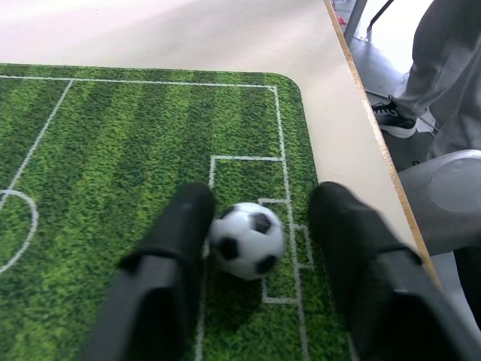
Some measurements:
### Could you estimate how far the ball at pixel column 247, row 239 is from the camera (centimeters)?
Roughly 8.7 centimeters from the viewpoint.

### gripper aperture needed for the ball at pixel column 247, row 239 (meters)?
0.024 meters wide.

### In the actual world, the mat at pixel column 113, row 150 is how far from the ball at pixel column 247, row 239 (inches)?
Just about 3.0 inches.

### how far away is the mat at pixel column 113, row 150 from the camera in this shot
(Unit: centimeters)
Its depth is about 12.9 centimeters.

